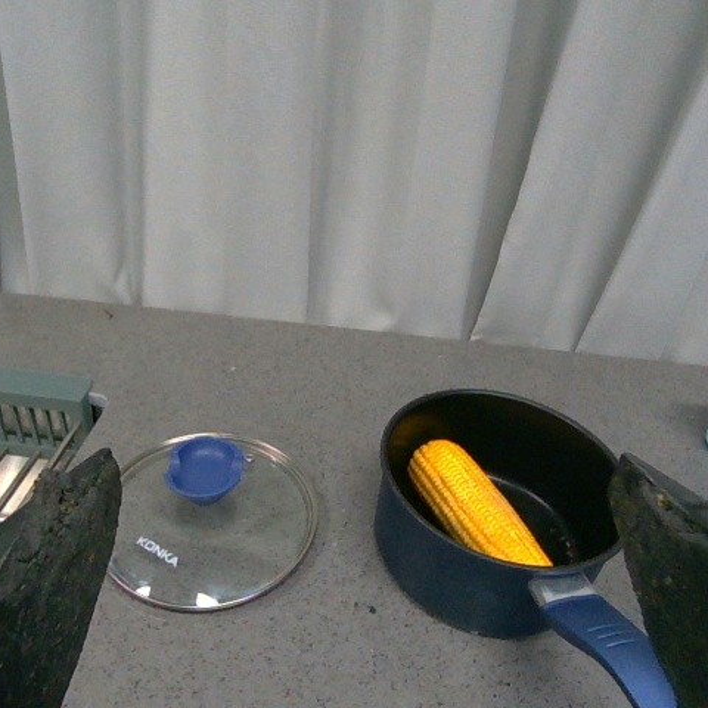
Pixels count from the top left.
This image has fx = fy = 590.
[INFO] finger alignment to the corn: right 106 mm, down 226 mm
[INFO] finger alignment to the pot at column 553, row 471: right 185 mm, down 237 mm
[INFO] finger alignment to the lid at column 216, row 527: left 79 mm, down 268 mm
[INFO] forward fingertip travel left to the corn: 224 mm
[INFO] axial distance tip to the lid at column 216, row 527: 249 mm
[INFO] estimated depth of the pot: 461 mm
